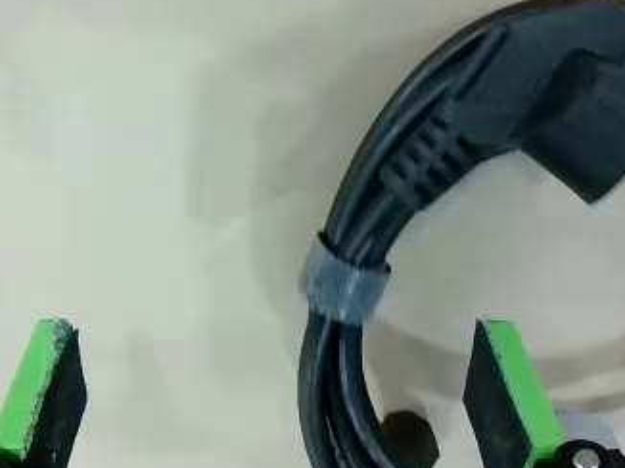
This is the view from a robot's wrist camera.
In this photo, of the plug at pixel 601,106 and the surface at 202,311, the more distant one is the surface at 202,311.
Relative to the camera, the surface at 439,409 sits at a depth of 8.3 inches.
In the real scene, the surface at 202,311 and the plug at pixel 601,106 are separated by 4.9 inches, point to point.
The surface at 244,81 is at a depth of 6.5 inches.
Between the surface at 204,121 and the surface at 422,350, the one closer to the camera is the surface at 204,121.
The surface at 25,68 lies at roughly 6.5 inches from the camera.
